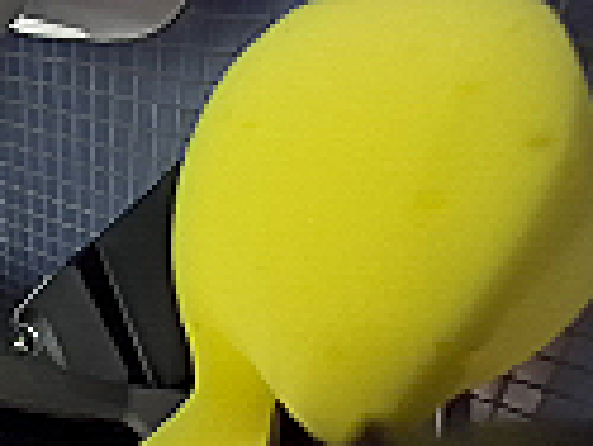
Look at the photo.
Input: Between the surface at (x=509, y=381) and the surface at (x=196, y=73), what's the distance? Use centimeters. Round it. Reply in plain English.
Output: The straight-line distance between the surface at (x=509, y=381) and the surface at (x=196, y=73) is 70 cm.
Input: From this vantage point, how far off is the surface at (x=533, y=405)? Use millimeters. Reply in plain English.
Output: Measured from the camera, the surface at (x=533, y=405) is 673 mm away.
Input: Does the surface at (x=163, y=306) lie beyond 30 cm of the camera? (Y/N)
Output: Y
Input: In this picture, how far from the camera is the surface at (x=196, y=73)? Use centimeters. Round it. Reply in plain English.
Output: The distance from the camera to the surface at (x=196, y=73) is 70 cm.
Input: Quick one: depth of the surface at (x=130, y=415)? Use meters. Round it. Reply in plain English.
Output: Along the camera's viewing axis, the surface at (x=130, y=415) is 0.36 m out.
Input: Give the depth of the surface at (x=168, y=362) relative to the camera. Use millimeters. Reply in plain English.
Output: In camera coordinates, the surface at (x=168, y=362) has a depth of 551 mm.
